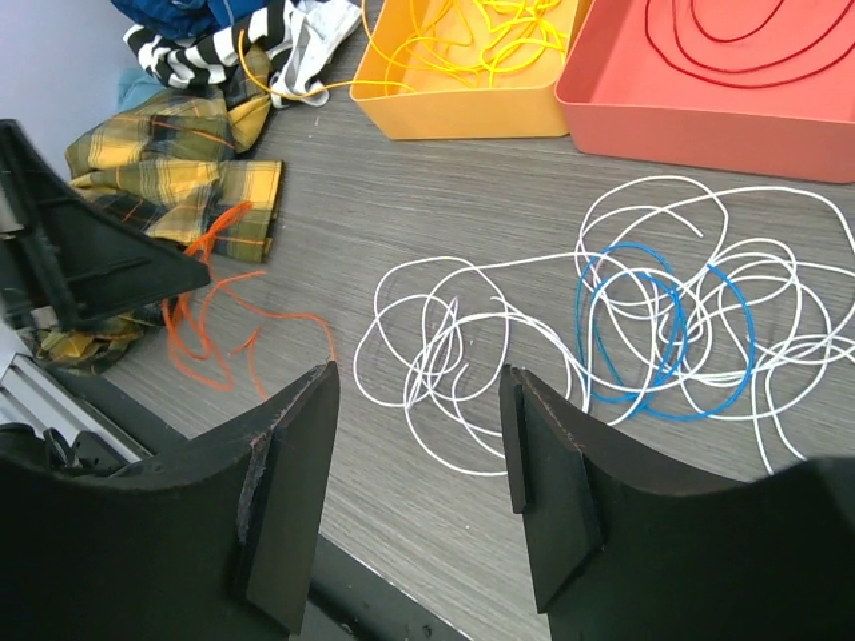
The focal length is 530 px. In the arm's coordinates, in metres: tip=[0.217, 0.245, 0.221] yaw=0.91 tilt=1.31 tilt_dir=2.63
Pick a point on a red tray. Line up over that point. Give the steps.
Red tray: pixel (631, 107)
Where the gripper would land: (580, 466)
Offset right in the image ≈ 0.064 m
Offset up in the image ≈ 0.196 m
Image right, in the arm's axes = (cos(yaw), sin(yaw)) = (cos(0.91), sin(0.91)) = (0.614, 0.790)
Image up, in the arm's axes = (-sin(yaw), cos(yaw)) = (-0.790, 0.614)
Move = offset right × image right + offset up × image up = 0.064 × (0.614, 0.790) + 0.196 × (-0.790, 0.614) = (-0.116, 0.171) m
New position = tip + move = (0.217, 0.245) + (-0.116, 0.171) = (0.101, 0.416) m
Distance to move = √((-0.116)² + 0.171²) = 0.207 m
Lined up to begin with (within 0.02 m)? 0.207 ≥ 0.02, so no
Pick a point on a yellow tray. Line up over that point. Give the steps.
Yellow tray: pixel (517, 107)
Where the gripper would land: (580, 466)
Offset right in the image ≈ -0.009 m
Offset up in the image ≈ 0.244 m
Image right, in the arm's axes = (cos(yaw), sin(yaw)) = (cos(0.91), sin(0.91)) = (0.614, 0.790)
Image up, in the arm's axes = (-sin(yaw), cos(yaw)) = (-0.790, 0.614)
Move = offset right × image right + offset up × image up = -0.009 × (0.614, 0.790) + 0.244 × (-0.790, 0.614) = (-0.198, 0.143) m
New position = tip + move = (0.217, 0.245) + (-0.198, 0.143) = (0.019, 0.388) m
Distance to move = √((-0.198)² + 0.143²) = 0.244 m
Lined up to begin with (within 0.02 m)? 0.244 ≥ 0.02, so no
